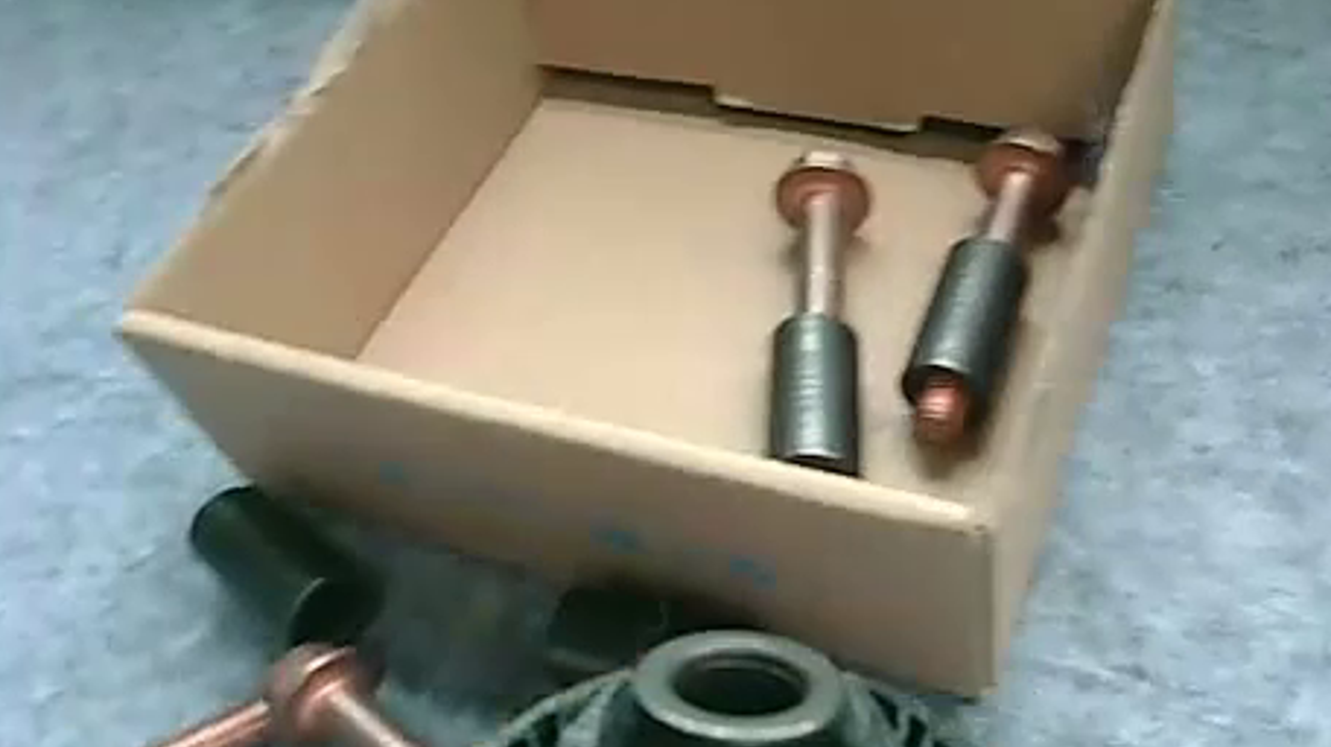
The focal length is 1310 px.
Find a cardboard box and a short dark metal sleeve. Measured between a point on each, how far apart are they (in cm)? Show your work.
Cardboard box: pixel (468, 313), depth ≈ 28.5 cm
Short dark metal sleeve: pixel (812, 345), depth ≈ 24.3 cm
Offset across the image ≈ 7.5 cm
Depth offset = 28.5 − 24.3 = 4.2 cm
Total distance = √(offset across the image² + depth offset²) = √(7.5² + 4.2²) = 8.6 cm
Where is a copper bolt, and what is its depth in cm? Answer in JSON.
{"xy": [319, 693], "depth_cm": 22.0}
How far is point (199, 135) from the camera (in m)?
0.341
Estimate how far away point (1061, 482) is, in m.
0.239
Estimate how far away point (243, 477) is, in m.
0.269
